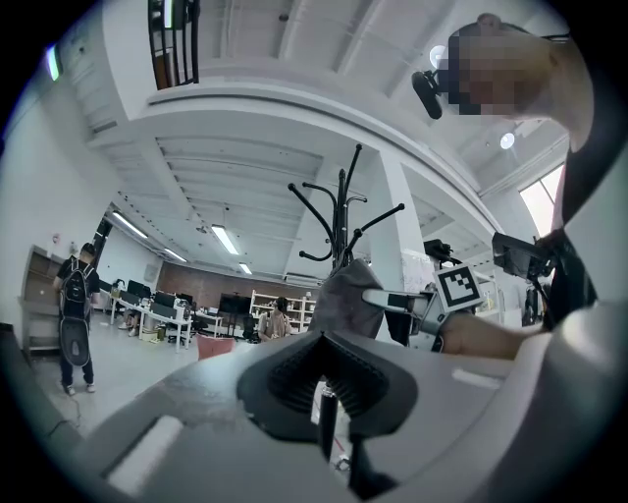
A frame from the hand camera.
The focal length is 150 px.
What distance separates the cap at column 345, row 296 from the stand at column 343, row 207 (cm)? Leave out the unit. 31.4
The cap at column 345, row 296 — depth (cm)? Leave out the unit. 26.6
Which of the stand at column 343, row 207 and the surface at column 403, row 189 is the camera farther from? surface at column 403, row 189
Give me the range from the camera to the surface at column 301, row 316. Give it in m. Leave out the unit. 4.609
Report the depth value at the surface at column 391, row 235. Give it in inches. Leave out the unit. 29.4
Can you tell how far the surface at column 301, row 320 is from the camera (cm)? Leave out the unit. 461.4
